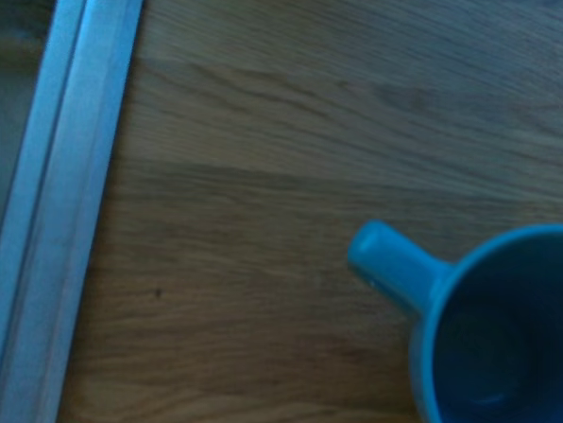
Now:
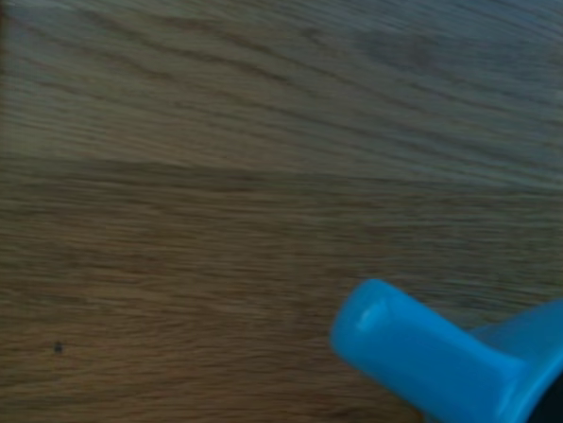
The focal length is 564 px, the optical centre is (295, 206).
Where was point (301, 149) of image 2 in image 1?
[332, 163]
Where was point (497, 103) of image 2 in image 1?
[471, 137]
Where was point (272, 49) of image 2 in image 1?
[315, 94]
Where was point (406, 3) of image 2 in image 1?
[409, 66]
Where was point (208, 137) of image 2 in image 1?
[269, 151]
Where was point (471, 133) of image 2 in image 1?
[452, 157]
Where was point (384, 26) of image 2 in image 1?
[393, 81]
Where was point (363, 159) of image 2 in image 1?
[375, 171]
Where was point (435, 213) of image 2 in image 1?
[423, 211]
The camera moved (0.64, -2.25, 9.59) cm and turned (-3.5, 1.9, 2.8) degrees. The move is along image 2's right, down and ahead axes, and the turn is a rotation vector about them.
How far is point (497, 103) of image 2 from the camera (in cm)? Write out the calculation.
In image 1: (471, 137)
Lens distortion: small
With the camera's turn undone = (471, 137) rotated by (3.5, -1.9, -2.8) degrees = (448, 94)
Parallax in x = 448 - 497 = -49 px
Pixels from centre = 448 - 295 = 153 px
Depth = (focal length · move right - pixels from centre · move ahead) / parallax = (564 · 0.64 - 153 · 9.59) / (-49) = (360.96 - 1467.27) / (-49) = -1106.31 / (-49) = 22.6 cm
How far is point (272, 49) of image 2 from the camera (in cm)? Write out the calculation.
In image 1: (315, 94)
Lens distortion: small
With the camera's turn undone = (315, 94) rotated by (3.5, -1.9, -2.8) degrees = (290, 57)
Parallax in x = 290 - 272 = 18 px
Pixels from centre = 290 - 295 = -5 px
Depth = (focal length · move right - pixels from centre · move ahead) / parallax = (564 · 0.64 - (-5) · 9.59) / 18 = (360.96 - (-47.95)) / 18 = 408.91 / 18 = 22.7 cm
